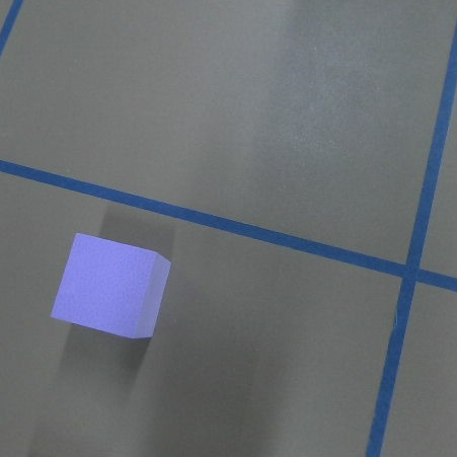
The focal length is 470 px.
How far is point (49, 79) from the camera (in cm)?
43.1
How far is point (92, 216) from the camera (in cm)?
39.8
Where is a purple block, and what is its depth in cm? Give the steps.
Position in the image: (113, 282)
Opposite edges: (64, 274), (160, 299)
Apparent size = √((160 − 64)² + (299 − 274)²) = 99 px
Physical size ≈ 7.4 cm
Distance from the camera = focal length × physical size ÷ apparent size = 470 × 7.4 ÷ 99 = 35.1 cm
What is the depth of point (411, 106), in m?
0.39
